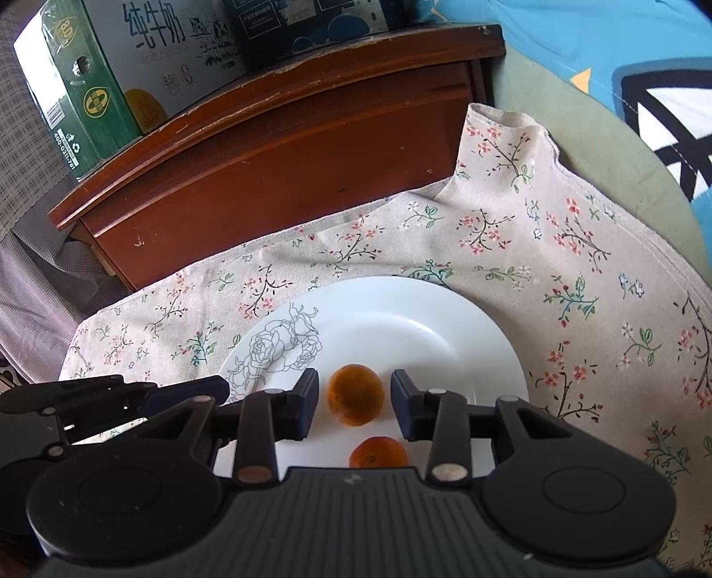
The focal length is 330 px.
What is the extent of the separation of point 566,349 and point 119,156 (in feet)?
1.267

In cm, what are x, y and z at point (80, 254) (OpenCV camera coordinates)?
(-47.6, -7.7, 43.6)

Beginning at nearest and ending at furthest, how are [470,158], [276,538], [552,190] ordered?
[276,538], [552,190], [470,158]

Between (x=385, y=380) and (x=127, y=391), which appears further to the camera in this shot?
(x=385, y=380)

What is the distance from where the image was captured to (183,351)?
10.81 inches

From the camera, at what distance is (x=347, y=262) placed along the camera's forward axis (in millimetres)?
286

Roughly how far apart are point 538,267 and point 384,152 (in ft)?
0.546

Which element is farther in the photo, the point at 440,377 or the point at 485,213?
the point at 485,213

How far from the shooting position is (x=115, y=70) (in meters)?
0.175

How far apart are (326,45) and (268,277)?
34.4cm

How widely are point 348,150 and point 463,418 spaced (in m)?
0.257

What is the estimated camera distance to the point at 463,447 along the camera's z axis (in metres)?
0.066

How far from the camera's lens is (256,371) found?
8.95 inches

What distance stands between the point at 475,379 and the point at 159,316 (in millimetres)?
320

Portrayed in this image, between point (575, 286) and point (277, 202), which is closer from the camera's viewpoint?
point (575, 286)

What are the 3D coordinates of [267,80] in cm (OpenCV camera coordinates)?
(-6.4, -16.6, 20.7)

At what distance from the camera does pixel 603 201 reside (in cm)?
13.2

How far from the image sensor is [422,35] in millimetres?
190

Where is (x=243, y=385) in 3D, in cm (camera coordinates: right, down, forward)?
(-7.6, 6.1, 22.0)

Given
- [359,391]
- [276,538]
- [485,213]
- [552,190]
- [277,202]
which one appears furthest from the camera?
[277,202]

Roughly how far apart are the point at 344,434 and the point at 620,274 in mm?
190

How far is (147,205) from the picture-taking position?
283mm

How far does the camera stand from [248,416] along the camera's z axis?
8.1 cm
